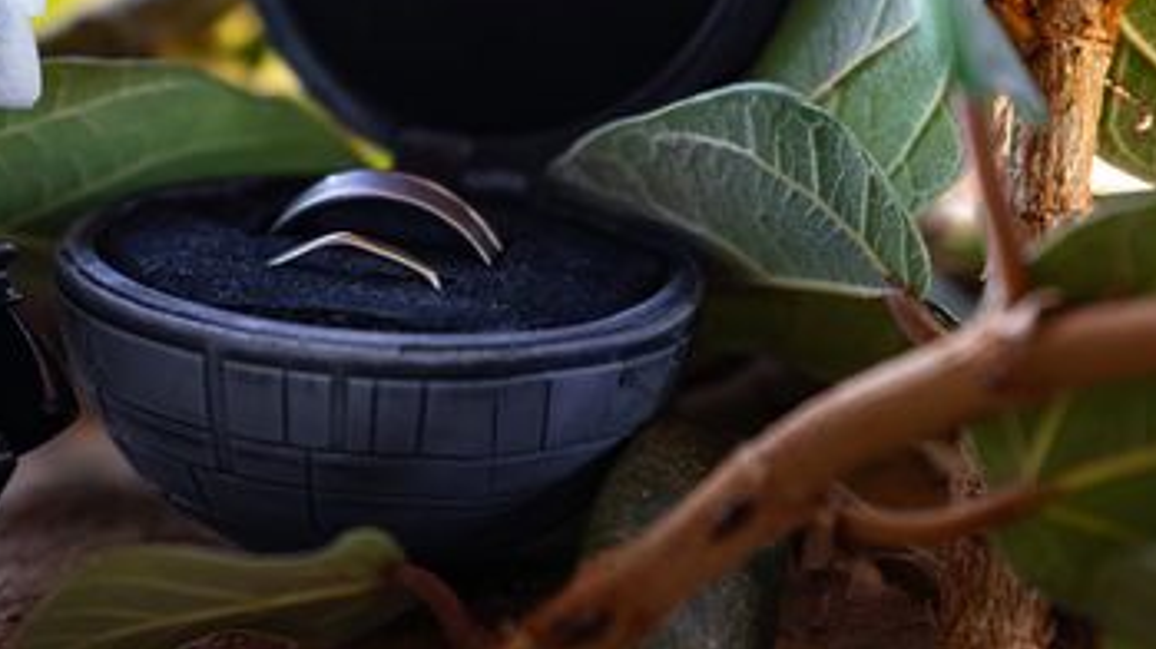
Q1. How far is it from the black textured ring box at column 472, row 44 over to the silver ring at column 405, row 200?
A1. About 0.046 metres, straight-line.

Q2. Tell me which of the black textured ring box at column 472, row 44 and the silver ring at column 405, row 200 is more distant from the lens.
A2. My answer is the black textured ring box.

